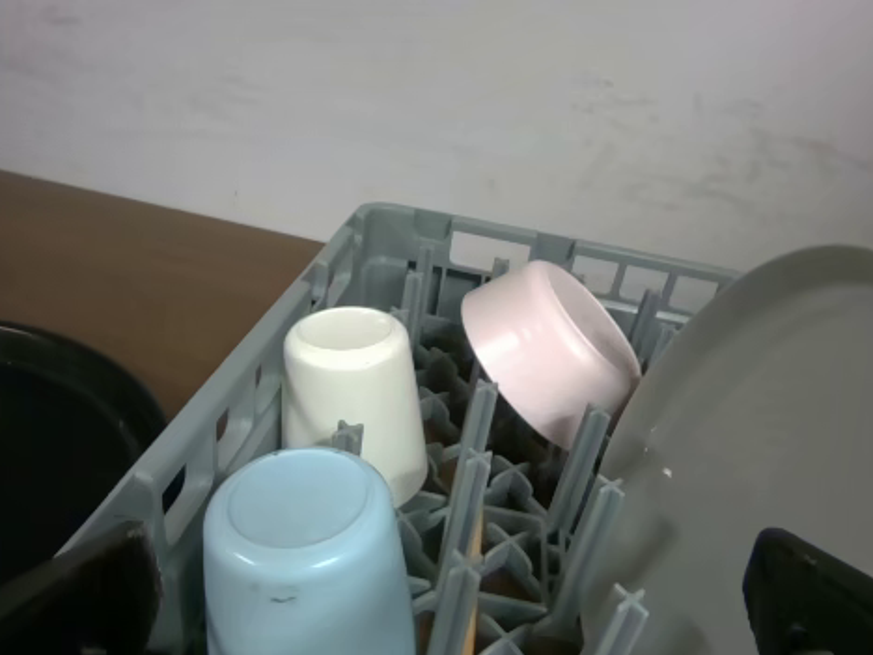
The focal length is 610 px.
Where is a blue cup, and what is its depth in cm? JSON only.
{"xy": [310, 558], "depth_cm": 16.3}
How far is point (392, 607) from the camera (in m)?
0.18
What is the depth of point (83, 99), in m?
0.62
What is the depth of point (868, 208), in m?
0.53
